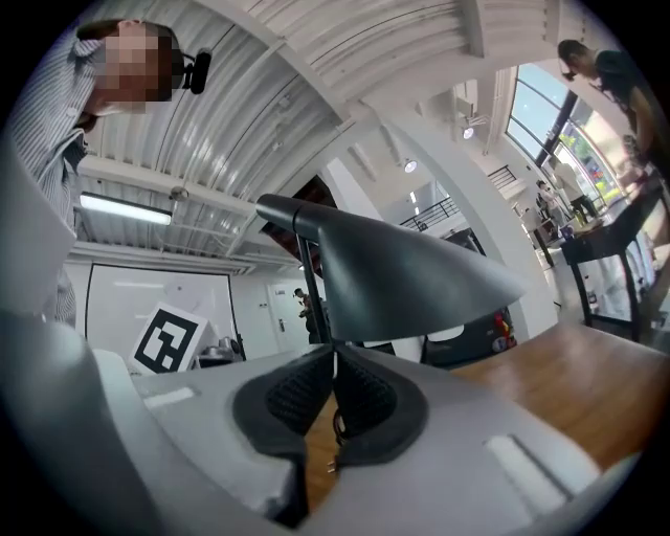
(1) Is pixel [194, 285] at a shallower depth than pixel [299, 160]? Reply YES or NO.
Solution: YES
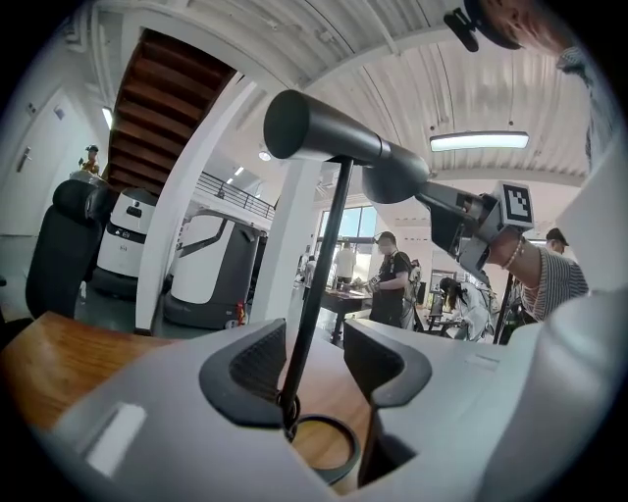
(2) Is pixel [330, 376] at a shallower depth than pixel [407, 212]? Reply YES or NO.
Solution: YES
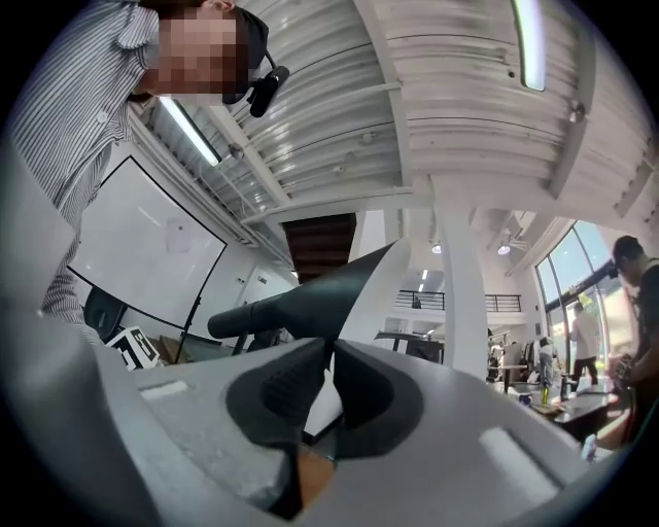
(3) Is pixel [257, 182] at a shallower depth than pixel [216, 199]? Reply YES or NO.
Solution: YES
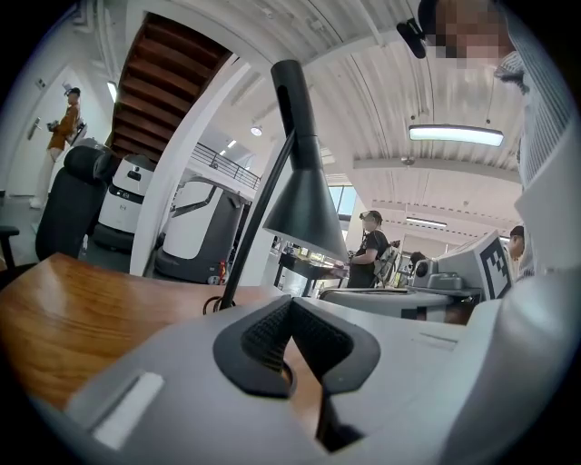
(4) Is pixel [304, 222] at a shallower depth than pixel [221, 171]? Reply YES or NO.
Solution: YES
